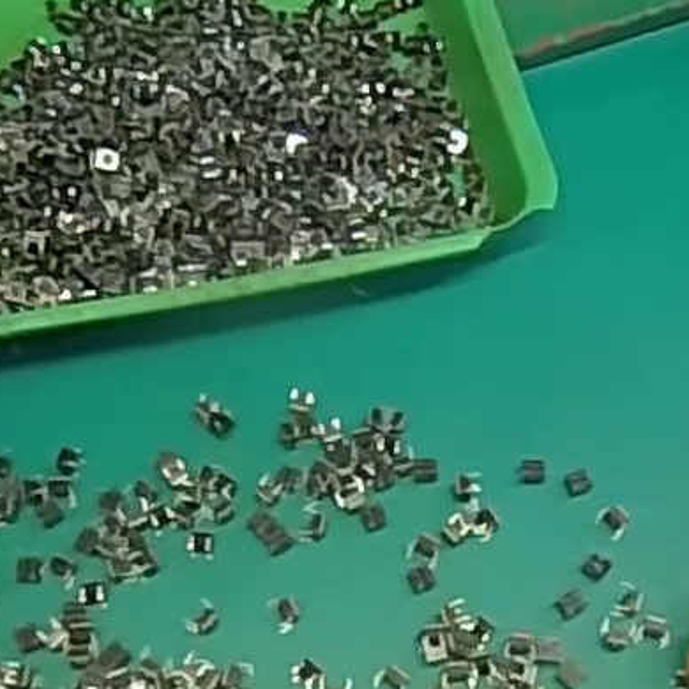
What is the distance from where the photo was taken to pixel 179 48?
1.216 feet

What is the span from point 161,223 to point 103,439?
0.226 feet

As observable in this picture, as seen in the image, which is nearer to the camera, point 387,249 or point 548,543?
point 548,543

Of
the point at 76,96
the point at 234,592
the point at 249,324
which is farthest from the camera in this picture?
the point at 76,96

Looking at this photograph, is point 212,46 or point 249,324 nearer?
point 249,324

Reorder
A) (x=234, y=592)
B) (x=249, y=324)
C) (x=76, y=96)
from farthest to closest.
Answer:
(x=76, y=96) > (x=249, y=324) > (x=234, y=592)

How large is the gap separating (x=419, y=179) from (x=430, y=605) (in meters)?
0.14

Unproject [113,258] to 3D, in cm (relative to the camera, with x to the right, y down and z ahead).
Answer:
(-6.8, -2.5, 33.0)

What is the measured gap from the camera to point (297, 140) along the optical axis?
1.150ft

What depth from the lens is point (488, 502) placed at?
305 mm

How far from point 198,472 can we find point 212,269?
0.06m

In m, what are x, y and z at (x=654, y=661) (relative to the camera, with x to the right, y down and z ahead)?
(0.081, 0.083, 0.281)

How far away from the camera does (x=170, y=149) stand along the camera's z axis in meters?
0.35

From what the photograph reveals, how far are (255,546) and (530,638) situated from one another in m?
0.08

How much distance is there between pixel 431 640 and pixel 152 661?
72 mm

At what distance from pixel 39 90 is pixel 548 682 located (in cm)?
24.0

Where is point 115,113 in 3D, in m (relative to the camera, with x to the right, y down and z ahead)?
(-0.072, -0.072, 0.354)

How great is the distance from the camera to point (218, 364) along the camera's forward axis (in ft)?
1.05

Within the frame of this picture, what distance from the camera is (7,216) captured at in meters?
0.34

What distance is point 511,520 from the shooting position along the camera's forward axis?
0.30m

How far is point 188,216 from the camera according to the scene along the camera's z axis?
0.34 meters

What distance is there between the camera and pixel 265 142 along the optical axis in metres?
0.35

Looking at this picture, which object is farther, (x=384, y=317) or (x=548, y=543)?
(x=384, y=317)
